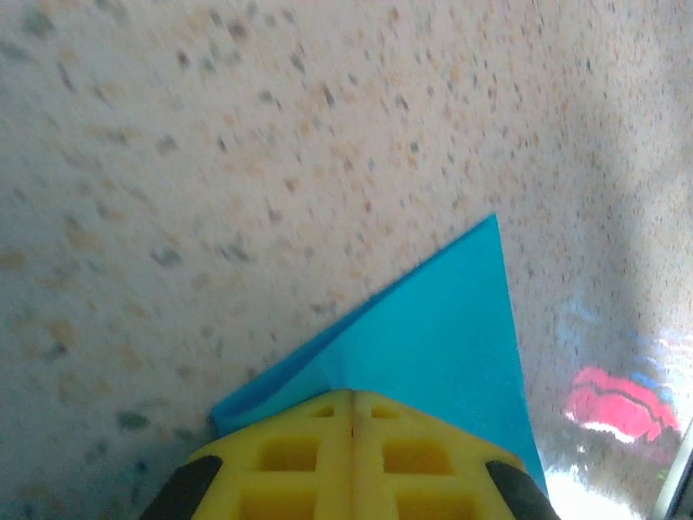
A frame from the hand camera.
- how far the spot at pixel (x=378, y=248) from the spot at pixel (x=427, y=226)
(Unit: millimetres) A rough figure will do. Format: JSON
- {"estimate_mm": 18}
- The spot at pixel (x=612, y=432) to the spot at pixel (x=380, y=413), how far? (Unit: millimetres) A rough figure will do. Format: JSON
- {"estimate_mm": 203}
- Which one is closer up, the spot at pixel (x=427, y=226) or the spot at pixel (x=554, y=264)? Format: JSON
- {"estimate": "spot at pixel (x=427, y=226)"}
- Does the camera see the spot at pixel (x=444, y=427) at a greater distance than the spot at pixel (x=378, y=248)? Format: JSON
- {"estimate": false}
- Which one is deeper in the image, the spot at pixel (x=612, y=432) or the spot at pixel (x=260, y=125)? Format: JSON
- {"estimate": "spot at pixel (x=612, y=432)"}
